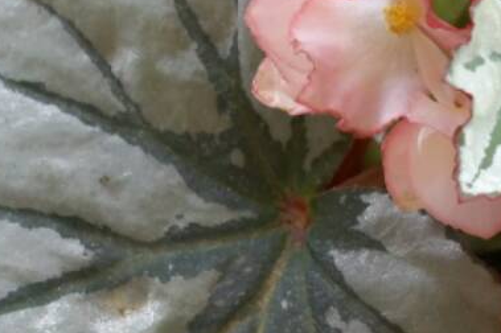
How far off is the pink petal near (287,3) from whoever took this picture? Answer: Roughly 29 cm.
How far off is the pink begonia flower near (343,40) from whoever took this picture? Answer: Roughly 29 cm.
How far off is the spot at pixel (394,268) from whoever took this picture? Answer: Roughly 32 cm.
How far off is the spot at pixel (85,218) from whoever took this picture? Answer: Roughly 32 cm.
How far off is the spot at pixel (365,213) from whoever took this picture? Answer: Roughly 33 cm.
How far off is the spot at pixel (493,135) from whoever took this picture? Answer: Roughly 26 cm.
